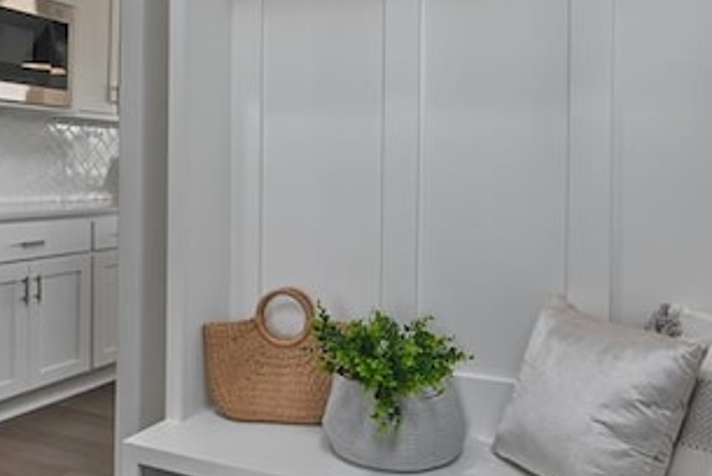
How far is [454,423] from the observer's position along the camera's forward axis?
1.65m

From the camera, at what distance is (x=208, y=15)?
1.85 m

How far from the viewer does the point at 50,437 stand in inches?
121

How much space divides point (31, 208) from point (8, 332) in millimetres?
725

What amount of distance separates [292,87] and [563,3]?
698mm

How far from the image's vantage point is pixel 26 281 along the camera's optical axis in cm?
323

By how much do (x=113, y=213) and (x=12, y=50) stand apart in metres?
0.96

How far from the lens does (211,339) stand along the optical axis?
189cm

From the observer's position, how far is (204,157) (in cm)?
186

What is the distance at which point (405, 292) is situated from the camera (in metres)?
1.85

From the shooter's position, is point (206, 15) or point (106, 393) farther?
point (106, 393)

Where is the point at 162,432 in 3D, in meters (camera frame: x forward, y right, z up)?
(1.77, -0.46, -0.46)

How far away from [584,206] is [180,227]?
37.5 inches

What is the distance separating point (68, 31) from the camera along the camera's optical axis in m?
3.60

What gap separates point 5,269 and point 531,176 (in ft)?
7.80

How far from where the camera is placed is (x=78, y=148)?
402 cm

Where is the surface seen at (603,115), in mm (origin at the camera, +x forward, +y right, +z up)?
(1623, 531, 270)

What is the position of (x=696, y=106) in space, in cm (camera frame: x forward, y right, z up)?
(158, 71, 28)

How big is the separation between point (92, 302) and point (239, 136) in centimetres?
203

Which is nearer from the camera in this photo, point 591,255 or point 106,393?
point 591,255

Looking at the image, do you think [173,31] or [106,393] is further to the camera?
[106,393]
